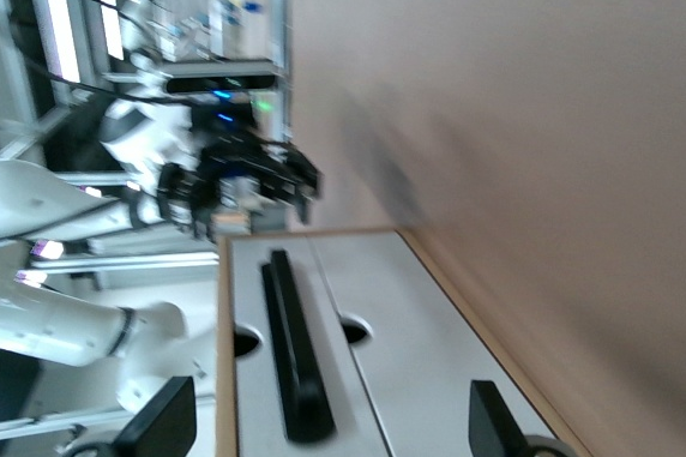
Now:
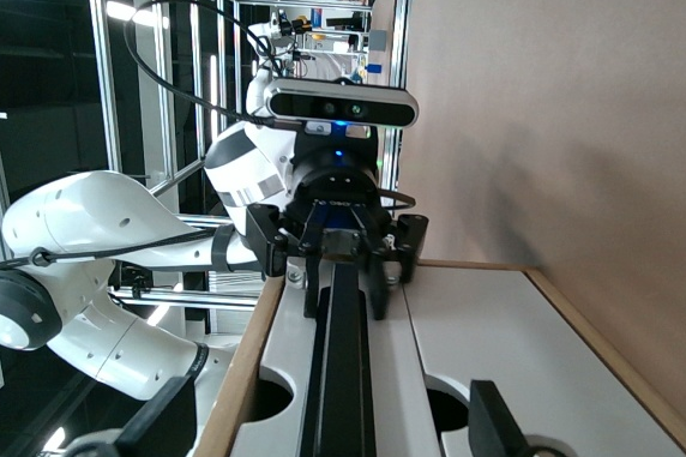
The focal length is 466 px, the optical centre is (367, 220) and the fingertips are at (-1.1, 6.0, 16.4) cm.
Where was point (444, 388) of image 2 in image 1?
[354, 323]
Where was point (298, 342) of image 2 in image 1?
[252, 303]
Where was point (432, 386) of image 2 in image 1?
[346, 323]
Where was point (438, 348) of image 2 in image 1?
[342, 294]
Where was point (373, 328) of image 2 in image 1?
[299, 286]
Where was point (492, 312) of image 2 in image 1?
[375, 264]
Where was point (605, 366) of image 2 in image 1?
[448, 299]
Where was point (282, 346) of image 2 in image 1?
[243, 307]
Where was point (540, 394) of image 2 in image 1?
[408, 320]
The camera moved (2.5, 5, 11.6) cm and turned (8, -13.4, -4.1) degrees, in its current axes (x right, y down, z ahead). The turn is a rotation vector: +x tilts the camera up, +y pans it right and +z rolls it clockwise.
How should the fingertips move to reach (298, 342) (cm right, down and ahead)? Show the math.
Same point in image 1: (252, 303)
Lens distortion: small
Without the rotation = (252, 303) rotated by (-8, 13.4, 4.1) degrees = (353, 364)
Parallax in x = 353 - 298 = 55 px
Pixels from centre = 353 - 367 = -14 px
Depth = (focal length × move right - pixels from centre × move ahead) / parallax = (466 × 2.5 - (-14) × 11.6) / 55 = (1165 - (-162.4)) / 55 = 1327.4 / 55 = 24.1 cm
Right of the camera = (x - centre x) × depth / focal length = (298 - 367) × 24.1 / 466 = -3.6 cm
Down from the camera = (y - centre y) × depth / focal length = (342 - 220) × 24.1 / 466 = 6.3 cm
From the fingertips = (right, down, depth) - fingertips = (-3.6, 6.3, 24.1) - (-1.1, 6.0, 16.4) = (-2.5, 0.3, 7.7) cm
Is that point where the fingertips would close? no
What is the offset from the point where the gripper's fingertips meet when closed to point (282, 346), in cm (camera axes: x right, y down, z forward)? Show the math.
Same point in image 1: (243, 307)
Lens distortion: small
Without the rotation = (243, 307) rotated by (-8, 13.4, 4.1) degrees = (344, 367)
Parallax in x = 344 - 282 = 62 px
Pixels from centre = 344 - 367 = -23 px
Depth = (focal length × move right - pixels from centre × move ahead) / parallax = (466 × 2.5 - (-23) × 11.6) / 62 = (1165 - (-266.8)) / 62 = 1431.8 / 62 = 23.1 cm
Right of the camera = (x - centre x) × depth / focal length = (282 - 367) × 23.1 / 466 = -4.2 cm
Down from the camera = (y - centre y) × depth / focal length = (346 - 220) × 23.1 / 466 = 6.2 cm
From the fingertips = (right, down, depth) - fingertips = (-4.2, 6.2, 23.1) - (-1.1, 6.0, 16.4) = (-3.1, 0.2, 6.7) cm
Is that point where the fingertips would close? no
